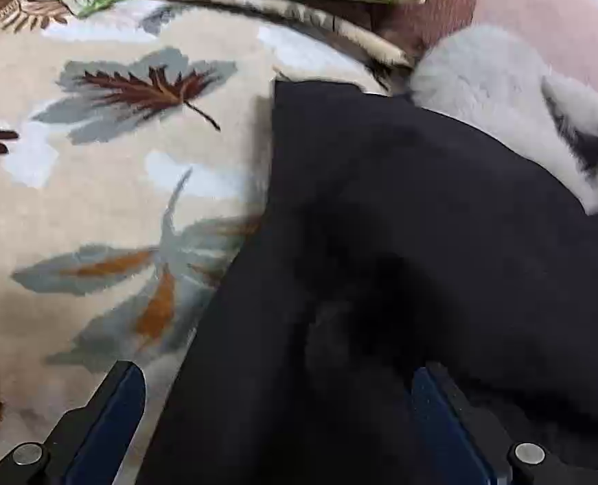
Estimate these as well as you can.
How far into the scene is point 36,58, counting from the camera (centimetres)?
30.8 centimetres

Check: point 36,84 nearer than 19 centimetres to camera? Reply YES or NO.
NO

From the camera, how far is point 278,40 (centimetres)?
38.5 centimetres

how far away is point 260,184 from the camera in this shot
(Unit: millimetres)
266 millimetres

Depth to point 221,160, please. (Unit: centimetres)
27.2 centimetres

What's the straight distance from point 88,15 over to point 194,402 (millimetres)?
415 millimetres

